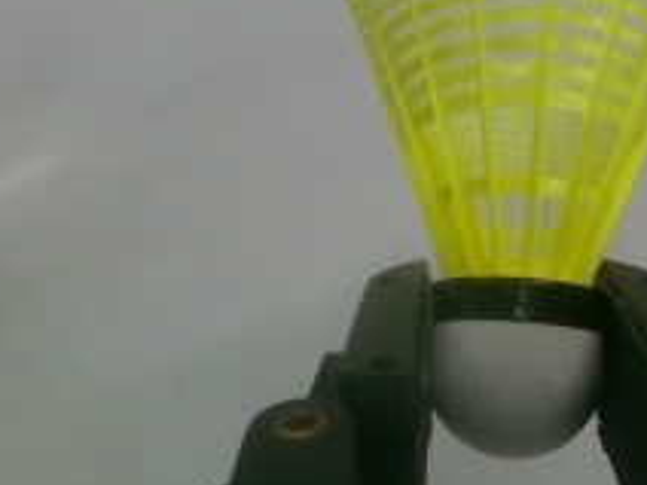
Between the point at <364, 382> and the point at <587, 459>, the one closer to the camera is the point at <364, 382>.
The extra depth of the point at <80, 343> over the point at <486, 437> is 129mm.
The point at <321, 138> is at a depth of 254mm.
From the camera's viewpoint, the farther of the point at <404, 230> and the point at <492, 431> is the point at <404, 230>.
